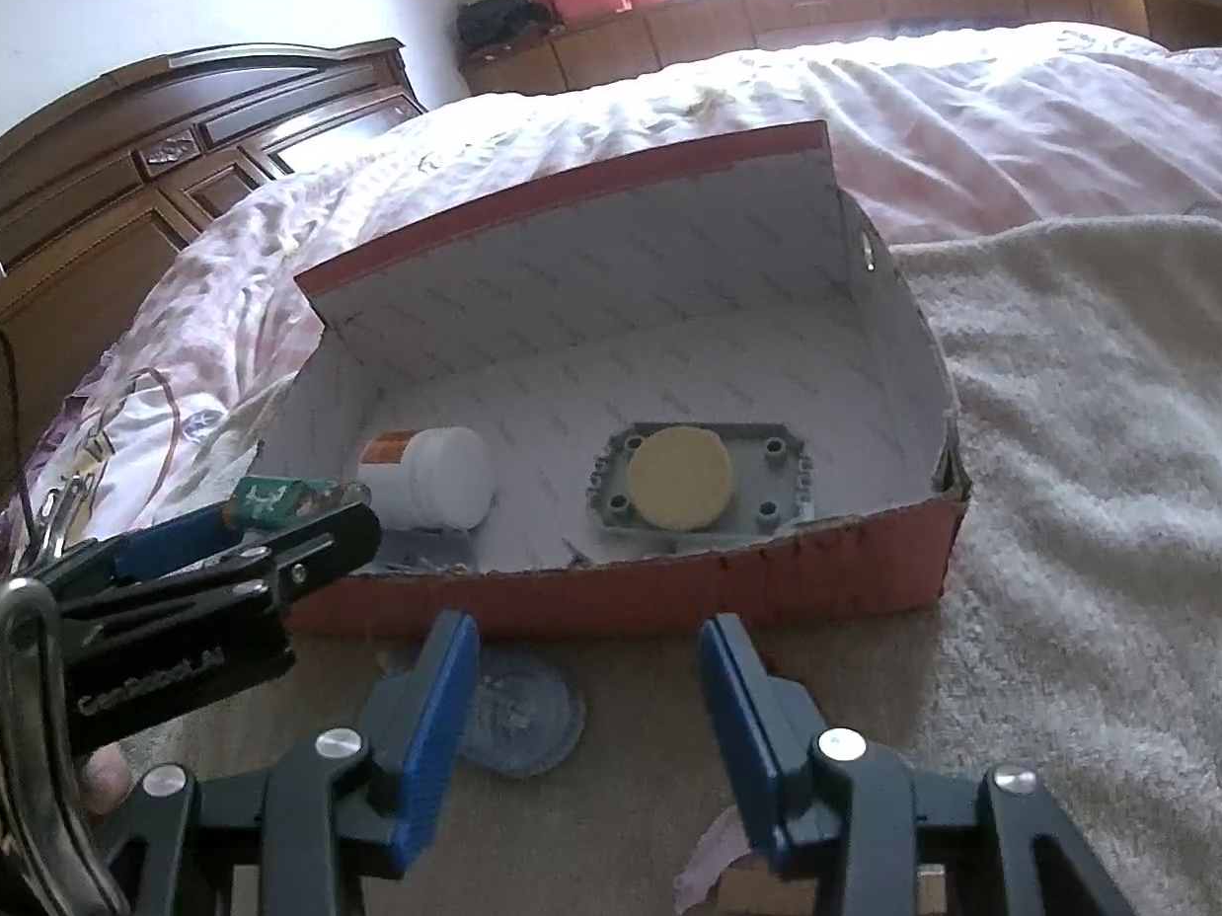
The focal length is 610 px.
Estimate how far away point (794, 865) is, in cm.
5.9
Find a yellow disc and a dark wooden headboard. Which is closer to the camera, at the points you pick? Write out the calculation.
Yellow disc: at (677, 477), depth ≈ 17.3 cm
Dark wooden headboard: at (140, 191), depth ≈ 87.4 cm
Compare the depths: 17.3 < 87.4
Closer to the camera: yellow disc
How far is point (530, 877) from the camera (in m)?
0.148
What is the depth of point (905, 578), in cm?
14.8
